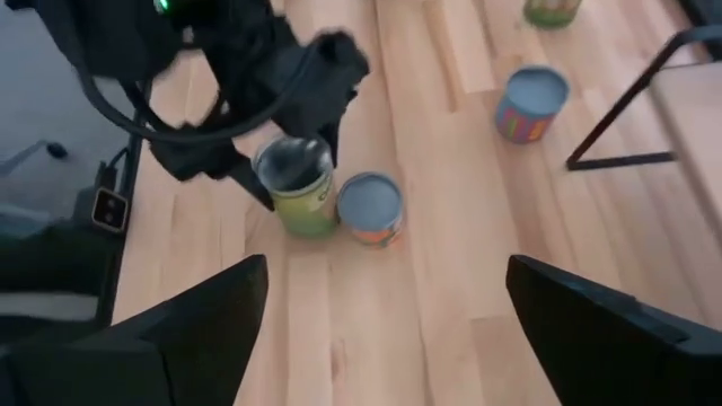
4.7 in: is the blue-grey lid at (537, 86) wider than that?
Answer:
no
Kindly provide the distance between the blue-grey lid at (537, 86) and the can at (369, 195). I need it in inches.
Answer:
Around 8.6 in.
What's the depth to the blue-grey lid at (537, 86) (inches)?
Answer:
15.5 in or so.
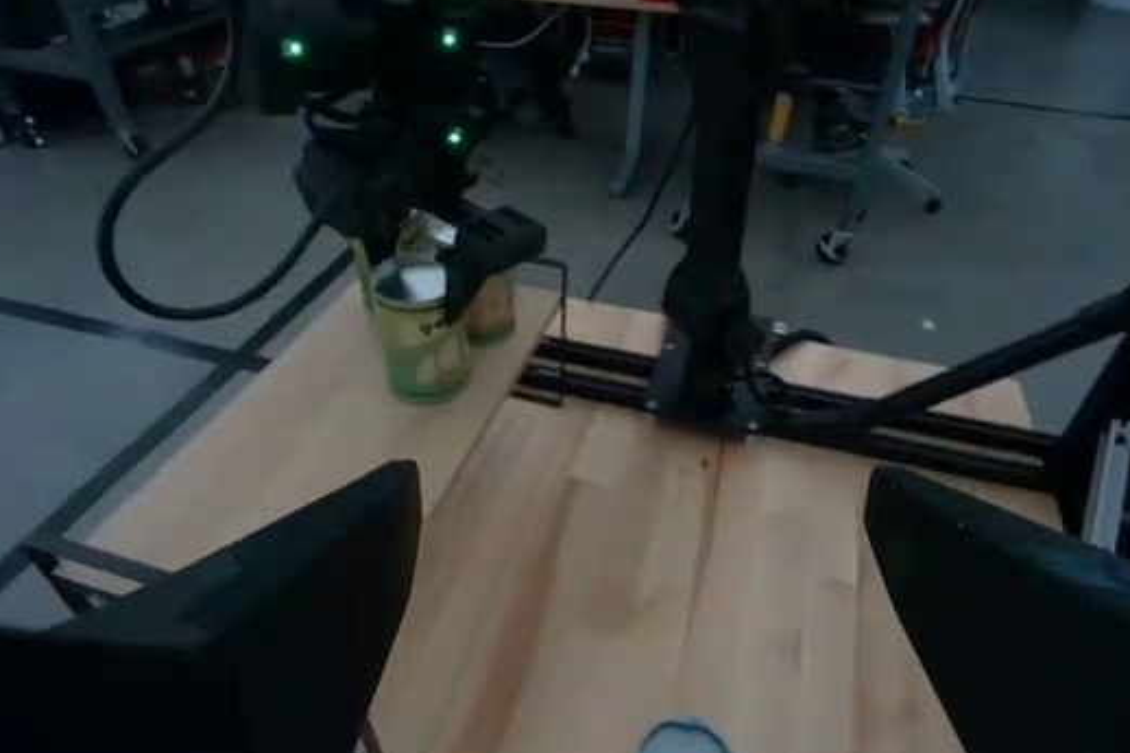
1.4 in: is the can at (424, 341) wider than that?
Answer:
yes
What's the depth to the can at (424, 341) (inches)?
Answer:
20.6 in or so.
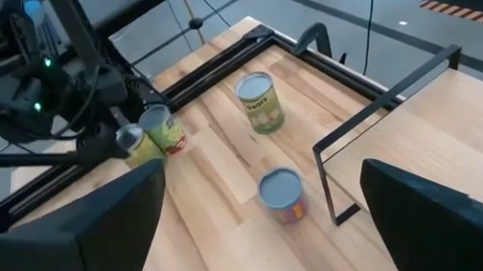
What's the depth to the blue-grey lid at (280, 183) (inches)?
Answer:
17.8 in or so.
